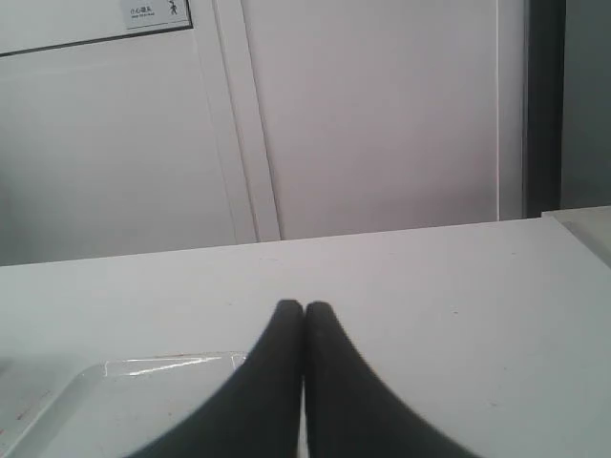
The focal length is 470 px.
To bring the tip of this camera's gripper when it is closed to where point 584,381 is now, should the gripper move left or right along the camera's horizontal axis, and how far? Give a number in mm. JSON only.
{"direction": "right", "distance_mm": 222}

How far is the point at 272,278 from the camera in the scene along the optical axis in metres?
0.652

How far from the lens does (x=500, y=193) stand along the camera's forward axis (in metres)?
1.032

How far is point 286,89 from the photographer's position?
1.024m

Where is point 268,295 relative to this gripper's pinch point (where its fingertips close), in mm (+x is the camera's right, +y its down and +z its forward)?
(-46, 81, 486)

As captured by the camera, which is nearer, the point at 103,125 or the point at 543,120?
the point at 543,120

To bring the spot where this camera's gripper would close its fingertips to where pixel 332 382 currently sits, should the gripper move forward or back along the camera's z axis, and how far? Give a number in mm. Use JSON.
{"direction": "back", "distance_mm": 43}

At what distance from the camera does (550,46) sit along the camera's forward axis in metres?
0.858

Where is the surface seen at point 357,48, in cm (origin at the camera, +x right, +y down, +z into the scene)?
(11.0, -33.1, 97.9)

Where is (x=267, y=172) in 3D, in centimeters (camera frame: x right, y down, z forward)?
(-8.4, -8.2, 107.9)

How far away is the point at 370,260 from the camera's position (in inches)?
25.61

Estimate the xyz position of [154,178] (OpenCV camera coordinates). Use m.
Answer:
(-0.359, -0.070, 1.127)

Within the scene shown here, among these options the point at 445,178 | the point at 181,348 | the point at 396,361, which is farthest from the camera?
the point at 445,178

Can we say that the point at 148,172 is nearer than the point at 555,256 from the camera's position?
No

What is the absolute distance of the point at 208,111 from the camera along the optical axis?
3.450 feet

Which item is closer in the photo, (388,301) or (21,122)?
(388,301)

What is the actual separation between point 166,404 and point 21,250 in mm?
1011

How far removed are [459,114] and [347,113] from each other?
0.236 meters

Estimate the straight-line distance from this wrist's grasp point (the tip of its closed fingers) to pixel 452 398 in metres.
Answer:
0.314

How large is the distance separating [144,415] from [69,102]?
34.50 inches

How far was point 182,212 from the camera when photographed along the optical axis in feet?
3.769

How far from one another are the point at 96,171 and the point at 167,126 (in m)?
0.219

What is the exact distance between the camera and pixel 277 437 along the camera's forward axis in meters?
0.063

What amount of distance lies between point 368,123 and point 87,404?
2.509 feet

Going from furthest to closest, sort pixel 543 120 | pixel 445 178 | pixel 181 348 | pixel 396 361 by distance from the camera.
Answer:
pixel 445 178 > pixel 543 120 > pixel 181 348 > pixel 396 361

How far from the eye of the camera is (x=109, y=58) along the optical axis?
3.407 feet

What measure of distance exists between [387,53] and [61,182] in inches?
32.53
